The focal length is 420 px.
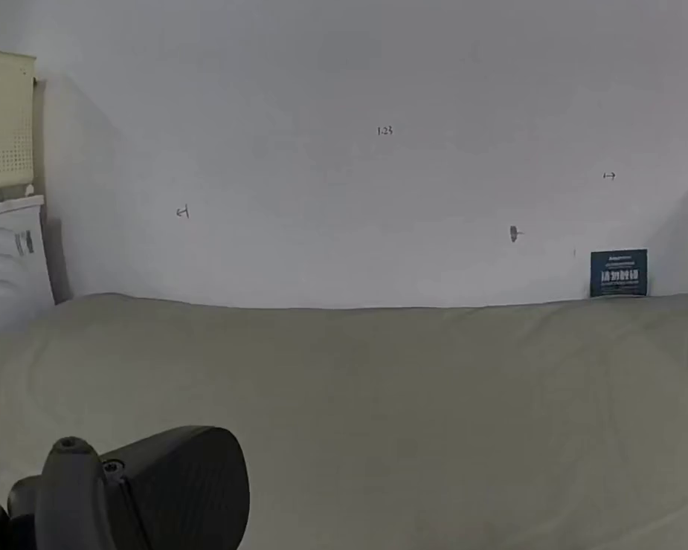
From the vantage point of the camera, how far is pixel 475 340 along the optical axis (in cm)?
84.5

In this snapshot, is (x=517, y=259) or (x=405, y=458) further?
(x=517, y=259)

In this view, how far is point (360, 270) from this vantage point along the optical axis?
1.165m

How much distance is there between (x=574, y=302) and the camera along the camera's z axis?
3.155 ft

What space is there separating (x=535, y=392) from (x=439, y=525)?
304 mm

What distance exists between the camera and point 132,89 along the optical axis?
3.959ft

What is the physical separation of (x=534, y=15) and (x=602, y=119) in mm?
342

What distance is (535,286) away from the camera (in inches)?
41.92

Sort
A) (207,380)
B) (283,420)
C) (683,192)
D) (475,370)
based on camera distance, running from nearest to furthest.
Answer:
(283,420)
(475,370)
(207,380)
(683,192)

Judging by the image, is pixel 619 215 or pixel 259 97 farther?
pixel 259 97

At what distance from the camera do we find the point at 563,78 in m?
0.903

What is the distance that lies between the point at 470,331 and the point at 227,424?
1.759 feet

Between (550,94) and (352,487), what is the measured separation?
99.5cm

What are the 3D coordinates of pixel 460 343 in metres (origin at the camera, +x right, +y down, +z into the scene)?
(0.233, 0.143, 0.841)

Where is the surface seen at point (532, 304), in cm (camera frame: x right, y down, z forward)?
(51.1, 8.9, 107.8)

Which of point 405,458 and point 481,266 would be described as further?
point 481,266

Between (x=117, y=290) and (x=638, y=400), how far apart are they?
1.527 meters

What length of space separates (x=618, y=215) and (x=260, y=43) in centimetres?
111.1

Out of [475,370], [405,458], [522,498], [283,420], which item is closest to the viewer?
[522,498]

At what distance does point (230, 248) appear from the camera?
1.247 meters

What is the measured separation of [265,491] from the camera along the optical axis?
49.0cm

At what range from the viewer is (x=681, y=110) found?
829mm

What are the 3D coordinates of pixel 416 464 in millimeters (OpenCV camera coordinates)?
(78, 243, 506)
